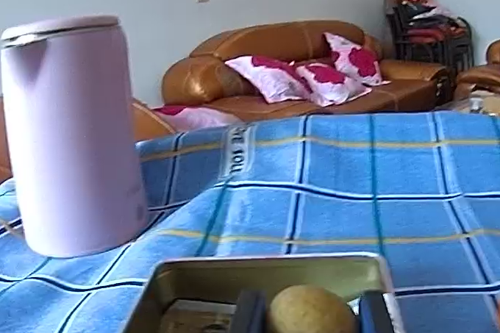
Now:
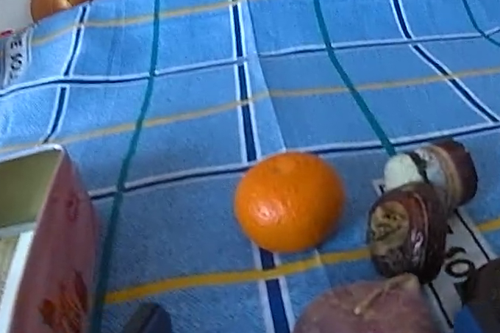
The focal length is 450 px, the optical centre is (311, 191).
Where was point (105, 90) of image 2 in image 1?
[335, 203]
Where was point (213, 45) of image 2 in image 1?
[423, 180]
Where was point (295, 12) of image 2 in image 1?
[487, 160]
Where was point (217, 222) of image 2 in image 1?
[477, 325]
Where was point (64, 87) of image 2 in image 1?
[299, 193]
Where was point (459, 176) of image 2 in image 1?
out of view
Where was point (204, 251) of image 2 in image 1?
out of view
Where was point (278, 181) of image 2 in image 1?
out of view
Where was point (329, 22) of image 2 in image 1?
out of view
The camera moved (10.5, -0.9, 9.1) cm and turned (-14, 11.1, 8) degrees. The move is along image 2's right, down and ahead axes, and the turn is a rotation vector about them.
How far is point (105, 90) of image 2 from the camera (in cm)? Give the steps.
In image 1: (335, 203)
Lens distortion: too large to triangulate
Depth by eye: about 34.3 cm
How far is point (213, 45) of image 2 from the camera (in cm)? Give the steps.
In image 1: (423, 180)
Lens distortion: too large to triangulate
Depth by eye: about 37.9 cm
